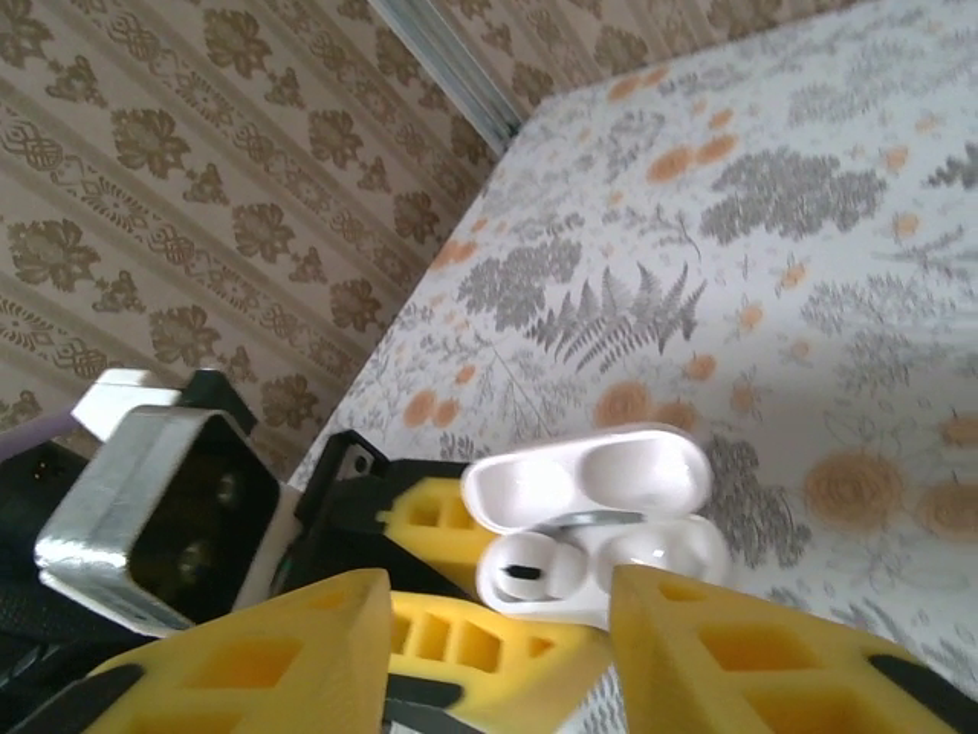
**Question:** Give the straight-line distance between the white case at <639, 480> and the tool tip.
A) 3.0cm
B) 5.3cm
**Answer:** B) 5.3cm

